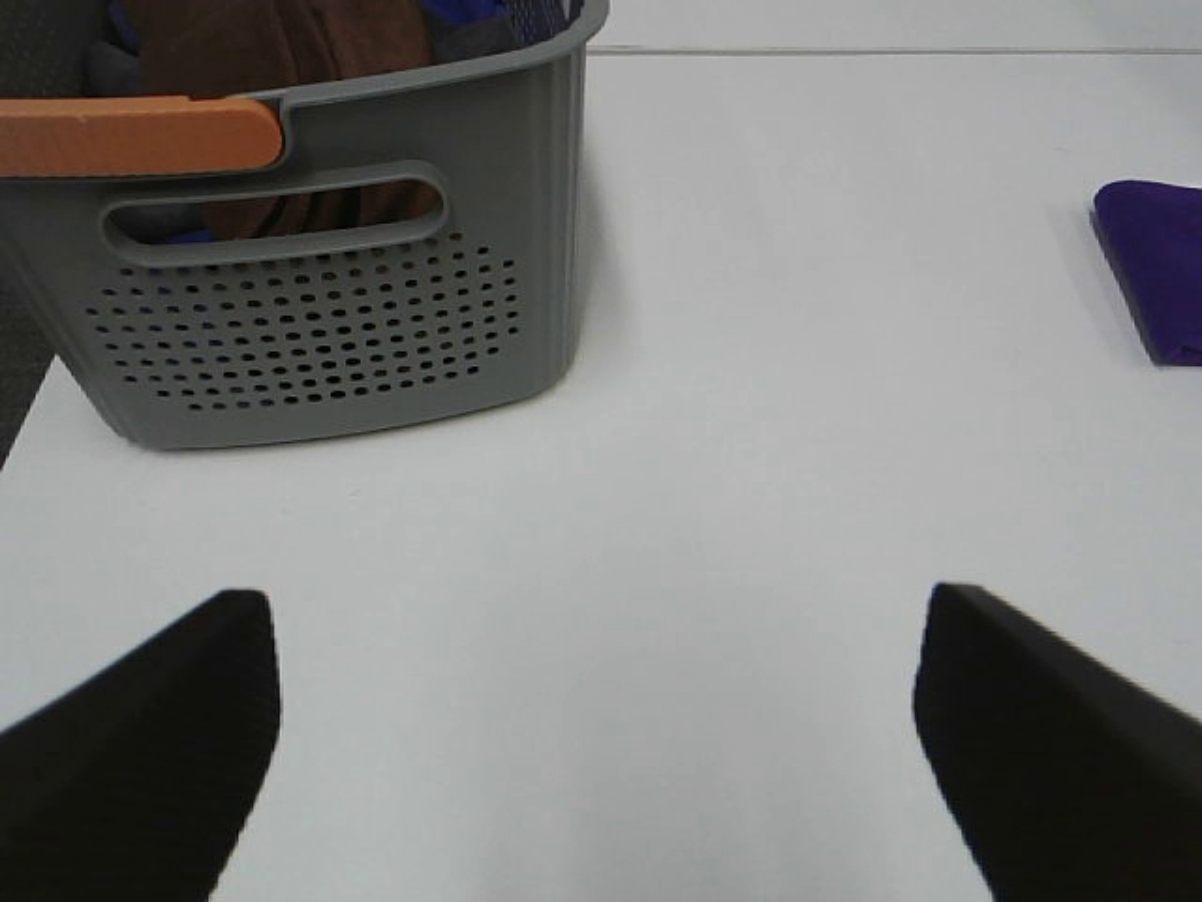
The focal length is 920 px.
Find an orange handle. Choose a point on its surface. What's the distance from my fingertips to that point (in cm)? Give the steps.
Where the fingertips would meet: at (597, 653), depth ≈ 12.1 cm
Orange handle: at (141, 134), depth ≈ 28.4 cm
Ahead = object depth − fingertip depth = 28.4 − 12.1 = 16.3 cm
Right of the fingertips ≈ -13.8 cm
Down from the fingertips ≈ -11.5 cm
Distance = √(ahead² + right² + down²) = √(16.3² + (-13.8)² + (-11.5)²) = 24.3 cm
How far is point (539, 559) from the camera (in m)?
0.404
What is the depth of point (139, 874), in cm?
8.8
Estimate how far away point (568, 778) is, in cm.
34.4
